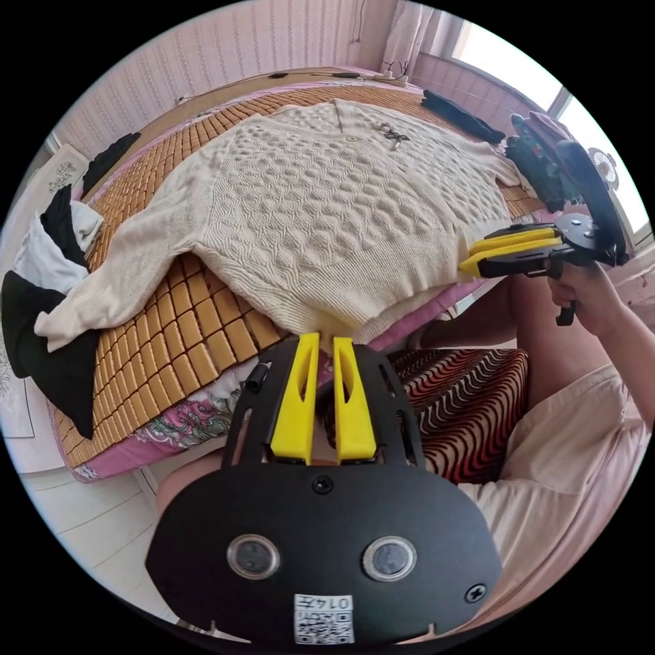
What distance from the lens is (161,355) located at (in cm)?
16.2

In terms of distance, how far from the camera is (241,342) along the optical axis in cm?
16.9

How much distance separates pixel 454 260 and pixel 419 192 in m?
0.103

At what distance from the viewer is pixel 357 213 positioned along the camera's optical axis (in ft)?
0.614

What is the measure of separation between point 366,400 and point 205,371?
16.0 centimetres

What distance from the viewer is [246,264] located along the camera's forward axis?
0.168 meters

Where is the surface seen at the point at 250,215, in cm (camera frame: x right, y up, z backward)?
(-9.2, 13.5, -18.5)

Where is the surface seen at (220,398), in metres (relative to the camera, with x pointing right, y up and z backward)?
(-0.112, -0.066, -0.173)

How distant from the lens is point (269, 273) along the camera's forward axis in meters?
0.170

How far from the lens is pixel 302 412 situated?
7.4cm

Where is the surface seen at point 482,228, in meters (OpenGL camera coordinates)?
(0.220, 0.152, -0.201)

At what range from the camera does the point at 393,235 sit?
0.183 meters

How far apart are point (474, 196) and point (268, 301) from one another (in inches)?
13.87

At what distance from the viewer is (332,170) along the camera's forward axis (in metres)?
0.204

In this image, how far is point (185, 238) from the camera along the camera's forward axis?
0.518 ft

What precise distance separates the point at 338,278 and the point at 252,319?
0.090m

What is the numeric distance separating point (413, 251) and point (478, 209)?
0.175m

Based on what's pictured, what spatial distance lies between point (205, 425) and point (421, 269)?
0.956 ft
